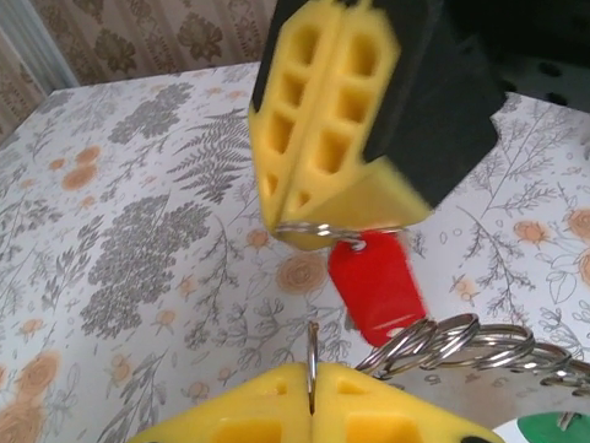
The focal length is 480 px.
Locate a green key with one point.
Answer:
(566, 438)

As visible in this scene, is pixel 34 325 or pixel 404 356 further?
pixel 34 325

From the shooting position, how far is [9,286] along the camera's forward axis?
42.2 centimetres

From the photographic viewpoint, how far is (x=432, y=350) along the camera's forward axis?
108 millimetres

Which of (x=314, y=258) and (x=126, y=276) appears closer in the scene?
(x=314, y=258)

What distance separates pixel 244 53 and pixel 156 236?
0.362 meters

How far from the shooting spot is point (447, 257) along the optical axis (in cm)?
33.2

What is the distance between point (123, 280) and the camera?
39.2 centimetres

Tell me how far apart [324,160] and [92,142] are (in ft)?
1.704

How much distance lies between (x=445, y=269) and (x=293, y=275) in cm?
10.8

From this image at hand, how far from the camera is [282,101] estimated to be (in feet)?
0.429

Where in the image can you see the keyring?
(508, 351)

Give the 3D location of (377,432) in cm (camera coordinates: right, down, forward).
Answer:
(1.2, 3.2, 7.2)

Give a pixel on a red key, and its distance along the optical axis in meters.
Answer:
(379, 286), 0.128 meters

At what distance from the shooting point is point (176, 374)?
0.317 meters

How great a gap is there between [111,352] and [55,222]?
190mm

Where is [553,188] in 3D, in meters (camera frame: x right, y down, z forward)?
(0.193, -0.025, 0.351)

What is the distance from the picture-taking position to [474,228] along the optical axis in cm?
34.3

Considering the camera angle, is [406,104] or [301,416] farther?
[406,104]

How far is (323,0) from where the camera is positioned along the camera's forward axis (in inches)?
4.76
